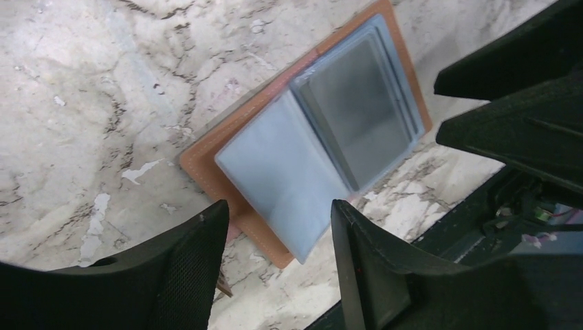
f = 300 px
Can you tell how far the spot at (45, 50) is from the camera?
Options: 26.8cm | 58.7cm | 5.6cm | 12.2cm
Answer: 12.2cm
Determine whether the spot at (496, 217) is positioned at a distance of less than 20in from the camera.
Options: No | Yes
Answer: Yes
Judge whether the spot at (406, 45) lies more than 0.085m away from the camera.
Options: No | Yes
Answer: Yes
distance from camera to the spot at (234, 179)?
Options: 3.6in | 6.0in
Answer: 6.0in
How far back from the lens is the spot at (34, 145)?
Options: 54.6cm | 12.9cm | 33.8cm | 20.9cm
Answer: 12.9cm
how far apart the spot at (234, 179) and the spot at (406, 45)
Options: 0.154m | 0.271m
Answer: 0.154m
